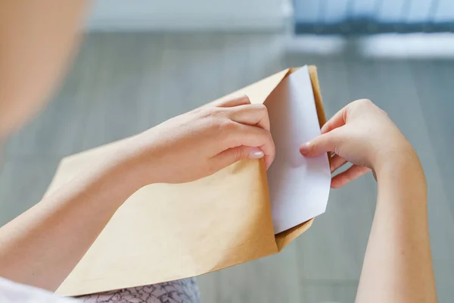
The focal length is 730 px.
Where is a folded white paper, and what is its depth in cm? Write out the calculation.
Pixel: (289, 163)
Opposite edges: (293, 72), (298, 223)
Span in the image = sqrt((298 - 293)^2 + (223 - 72)^2) = 151 px
Real span ≈ 13.4 cm
Depth = focal length * real span / span in the image = 730 * 13.4 / 151 = 64.8 cm
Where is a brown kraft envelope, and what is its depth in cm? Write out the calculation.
Pixel: (185, 220)
Opposite edges: (57, 291), (323, 123)
Span in the image = sqrt((323 - 57)^2 + (291 - 123)^2) = 315 px
Real span ≈ 27.1 cm
Depth = focal length * real span / span in the image = 730 * 27.1 / 315 = 62.8 cm
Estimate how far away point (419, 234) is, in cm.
56.1
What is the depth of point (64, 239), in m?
0.610
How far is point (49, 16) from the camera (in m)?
0.407
